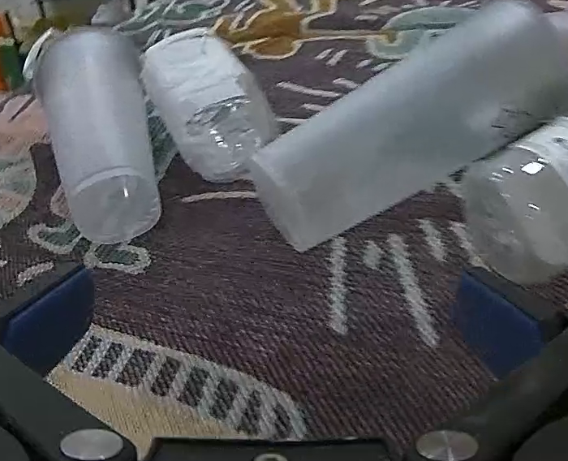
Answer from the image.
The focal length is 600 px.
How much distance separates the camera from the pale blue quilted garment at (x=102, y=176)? can't see any pale blue quilted garment
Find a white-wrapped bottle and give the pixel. (x=205, y=105)
